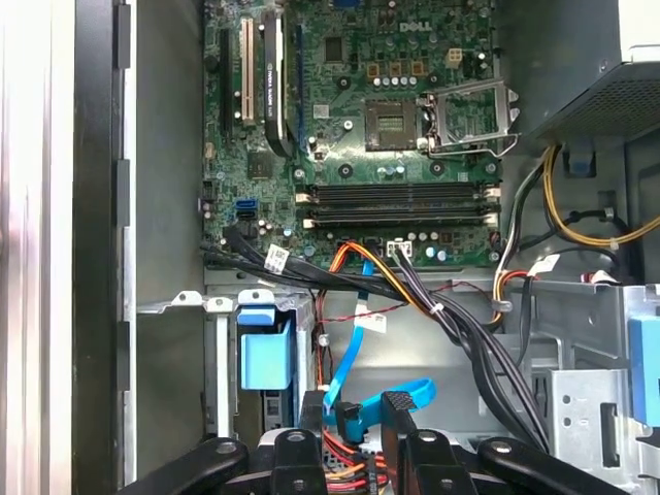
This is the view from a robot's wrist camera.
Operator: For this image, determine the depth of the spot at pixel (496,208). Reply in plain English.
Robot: It's about 313 millimetres away.
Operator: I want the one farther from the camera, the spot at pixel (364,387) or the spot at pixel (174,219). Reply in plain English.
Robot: The spot at pixel (364,387), it's more distant.
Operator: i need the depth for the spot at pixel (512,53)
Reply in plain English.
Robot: Estimated at 317 millimetres.
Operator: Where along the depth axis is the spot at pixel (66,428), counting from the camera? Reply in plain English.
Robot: Around 362 millimetres.
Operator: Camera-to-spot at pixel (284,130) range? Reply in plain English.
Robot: That's 281 millimetres.
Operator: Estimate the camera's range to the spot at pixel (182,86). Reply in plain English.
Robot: About 304 millimetres.
